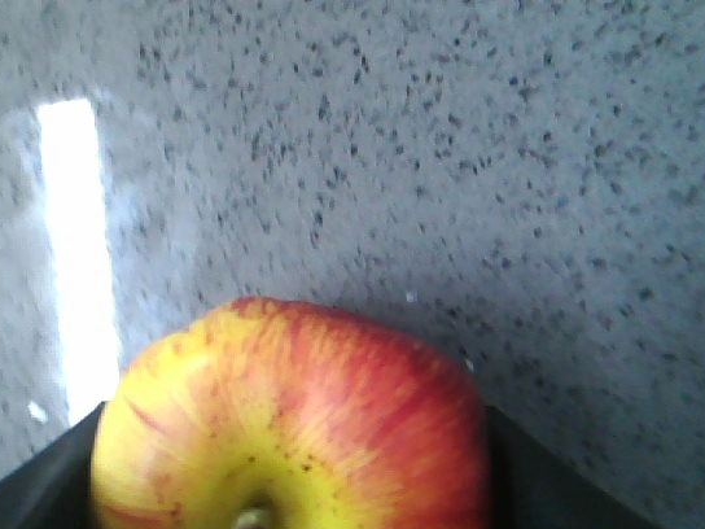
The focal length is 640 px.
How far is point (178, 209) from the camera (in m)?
0.16
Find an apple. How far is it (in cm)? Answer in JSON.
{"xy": [292, 459], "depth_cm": 9.3}
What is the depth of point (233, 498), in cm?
9.3
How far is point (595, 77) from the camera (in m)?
0.14
